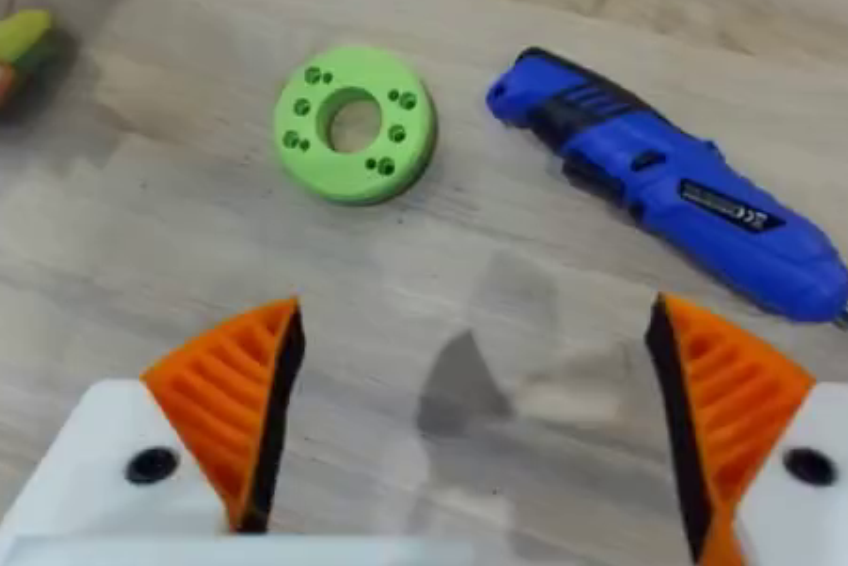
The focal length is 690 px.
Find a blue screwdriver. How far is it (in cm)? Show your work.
Location: (670, 190)
Edges: (664, 240), (723, 157)
Size in the image = √((723 − 664)² + (240 − 157)²) = 102 px
Actual size ≈ 4.9 cm
Depth = focal length × actual size ÷ size in the image = 690 × 4.9 ÷ 102 = 33.1 cm
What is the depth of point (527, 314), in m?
0.376
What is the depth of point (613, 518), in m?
0.358
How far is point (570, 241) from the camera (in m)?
0.377
